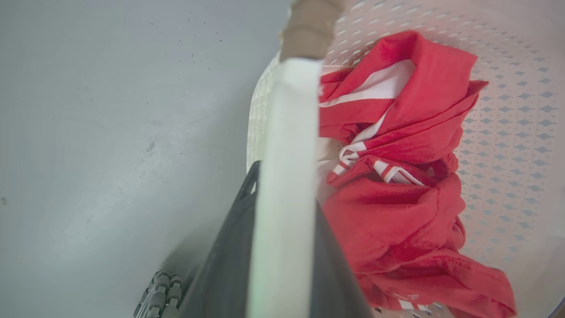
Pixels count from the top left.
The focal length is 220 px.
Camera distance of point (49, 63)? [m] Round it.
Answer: 0.31 m
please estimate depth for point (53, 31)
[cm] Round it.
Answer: 31 cm
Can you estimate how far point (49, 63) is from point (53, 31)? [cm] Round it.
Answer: 5 cm
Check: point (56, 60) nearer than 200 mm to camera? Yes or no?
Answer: no
